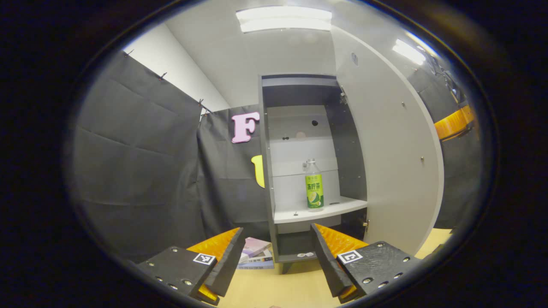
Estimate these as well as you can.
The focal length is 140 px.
Q1. How far is point x=209, y=122 from me, looking through this camera in mm?
A1. Roughly 1236 millimetres

Q2. Quick one: depth of the white shelf at x=317, y=211 in mm?
A2. Roughly 423 millimetres

Q3. Depth estimate for point x=176, y=131, please. Give it in mm.
A3. Roughly 863 millimetres

